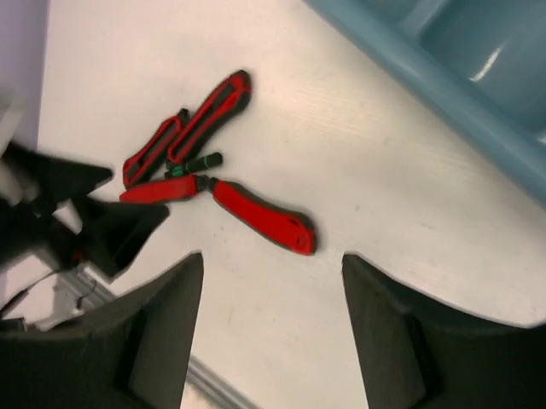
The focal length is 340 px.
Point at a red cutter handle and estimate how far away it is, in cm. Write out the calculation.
Location: (287, 227)
Opposite edges: (255, 230), (268, 203)
Size in pixels = sqrt((268 - 255)**2 + (230 - 203)**2) = 30 px
True size ~ 3.2 cm
Depth = focal length * true size / size in pixels = 340 * 3.2 / 30 = 36.3 cm
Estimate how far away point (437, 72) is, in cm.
19.1
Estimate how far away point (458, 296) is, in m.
0.28
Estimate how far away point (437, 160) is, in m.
0.28
